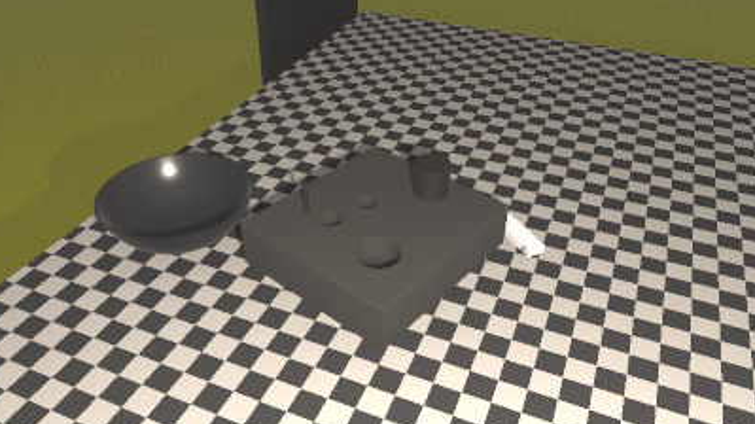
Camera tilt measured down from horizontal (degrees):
36°
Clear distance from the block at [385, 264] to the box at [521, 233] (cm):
0.8 cm
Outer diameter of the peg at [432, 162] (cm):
3.8 cm
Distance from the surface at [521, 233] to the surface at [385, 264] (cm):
16.0 cm
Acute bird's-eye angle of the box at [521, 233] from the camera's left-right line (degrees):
65°
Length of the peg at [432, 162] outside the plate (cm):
3.5 cm
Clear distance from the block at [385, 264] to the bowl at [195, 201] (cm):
1.0 cm
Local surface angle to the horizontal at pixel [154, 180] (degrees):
56°
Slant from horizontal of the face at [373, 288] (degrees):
1°
